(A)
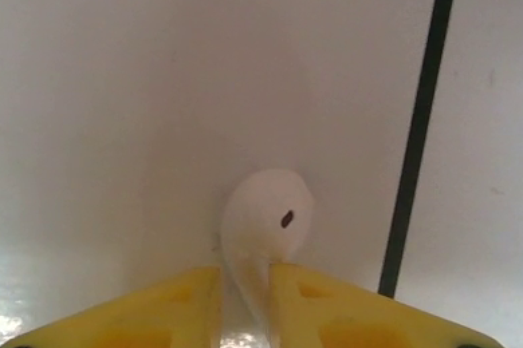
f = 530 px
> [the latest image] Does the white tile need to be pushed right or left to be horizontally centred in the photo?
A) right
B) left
A)
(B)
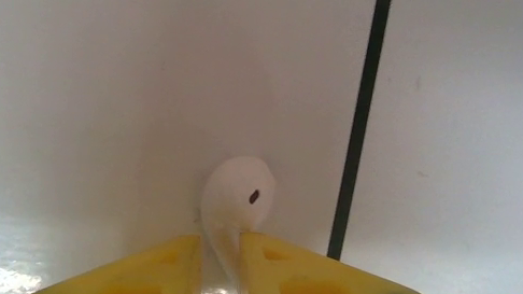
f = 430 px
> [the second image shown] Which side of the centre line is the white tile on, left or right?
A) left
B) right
A)
